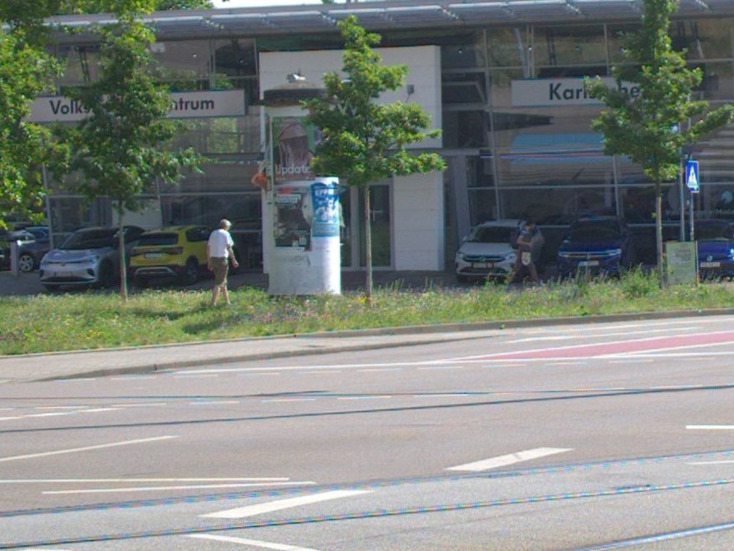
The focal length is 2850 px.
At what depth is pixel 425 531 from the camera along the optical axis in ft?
47.2

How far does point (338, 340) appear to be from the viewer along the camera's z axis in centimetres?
3801

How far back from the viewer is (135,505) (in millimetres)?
15975

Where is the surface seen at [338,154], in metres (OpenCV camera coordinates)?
(-0.53, -2.26, 53.69)

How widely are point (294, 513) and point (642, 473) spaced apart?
9.67ft

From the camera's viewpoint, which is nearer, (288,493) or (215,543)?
(215,543)

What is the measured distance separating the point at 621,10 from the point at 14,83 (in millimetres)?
37885

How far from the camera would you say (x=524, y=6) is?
75.2 meters

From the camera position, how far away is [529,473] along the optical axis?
17.6 metres

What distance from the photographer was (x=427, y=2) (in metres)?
77.9

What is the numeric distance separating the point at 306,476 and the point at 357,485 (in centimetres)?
50

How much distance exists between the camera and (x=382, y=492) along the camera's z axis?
54.2 ft

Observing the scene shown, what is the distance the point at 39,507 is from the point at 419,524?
2.40 metres

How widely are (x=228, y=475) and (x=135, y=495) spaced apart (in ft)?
4.19

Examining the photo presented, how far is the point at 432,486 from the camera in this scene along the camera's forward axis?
16.9 meters

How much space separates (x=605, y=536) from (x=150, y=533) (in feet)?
7.71

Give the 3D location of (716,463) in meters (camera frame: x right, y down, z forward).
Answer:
(2.22, 1.18, 18.05)

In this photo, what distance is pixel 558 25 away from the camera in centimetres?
7737

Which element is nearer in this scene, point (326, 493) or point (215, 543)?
point (215, 543)

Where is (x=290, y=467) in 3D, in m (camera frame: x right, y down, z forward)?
(-0.48, 1.20, 18.02)
